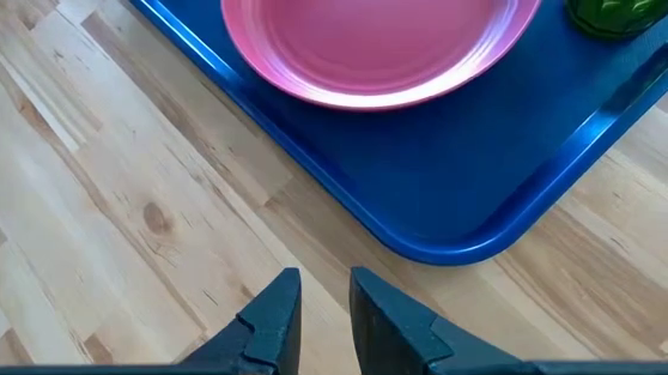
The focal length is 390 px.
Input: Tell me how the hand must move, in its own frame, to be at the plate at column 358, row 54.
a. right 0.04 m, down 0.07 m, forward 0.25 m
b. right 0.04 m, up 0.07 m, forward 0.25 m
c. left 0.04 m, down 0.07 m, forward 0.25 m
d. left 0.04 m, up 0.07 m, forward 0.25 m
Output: b. right 0.04 m, up 0.07 m, forward 0.25 m
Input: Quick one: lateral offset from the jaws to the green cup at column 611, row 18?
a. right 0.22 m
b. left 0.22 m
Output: a. right 0.22 m
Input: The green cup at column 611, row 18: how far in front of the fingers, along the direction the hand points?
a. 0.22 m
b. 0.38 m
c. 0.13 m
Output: a. 0.22 m
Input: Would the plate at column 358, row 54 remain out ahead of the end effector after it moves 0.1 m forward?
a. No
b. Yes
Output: b. Yes
